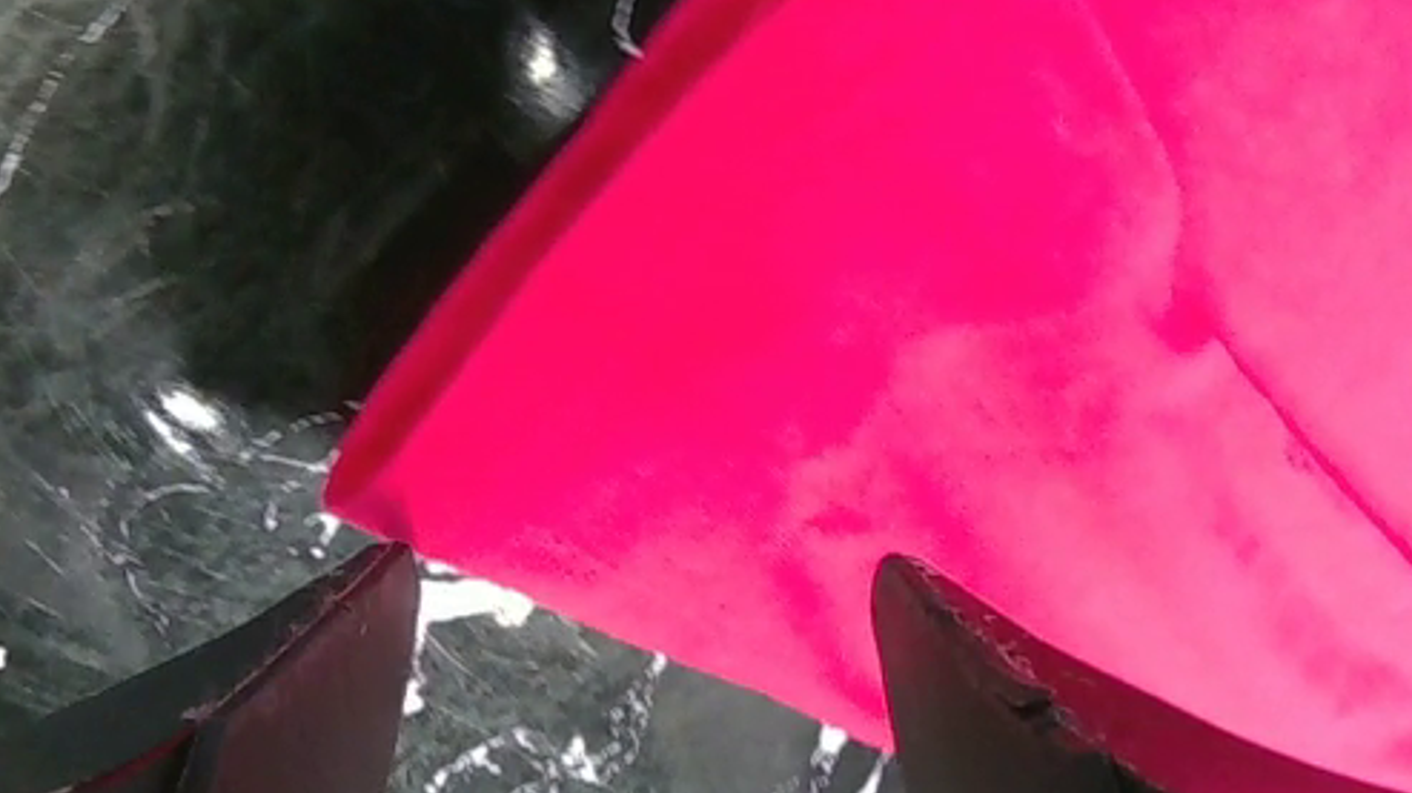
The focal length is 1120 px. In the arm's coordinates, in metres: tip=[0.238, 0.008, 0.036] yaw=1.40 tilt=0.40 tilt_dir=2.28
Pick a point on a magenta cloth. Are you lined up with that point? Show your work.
Magenta cloth: pixel (1069, 224)
Where the gripper would land: (608, 500)
Error right in the picture ~ 0.069 m
Error up in the picture ~ 0.037 m
Picture right, in the arm's axes = (cos(yaw), sin(yaw)) = (cos(1.40), sin(1.40)) = (0.170, 0.985)
Picture up, in the arm's axes = (-sin(yaw), cos(yaw)) = (-0.985, 0.170)
Move = error right * picture right + error up * picture up = 0.069 * (0.170, 0.985) + 0.037 * (-0.985, 0.170) = (-0.025, 0.074) m
Goal = tip + move = (0.238, 0.008) + (-0.025, 0.074) = (0.213, 0.082) m
Length of the move = sqrt((-0.025)**2 + 0.074**2) = 0.078 m
Lined up (within 0.02 m)? 0.078 >= 0.02, so no
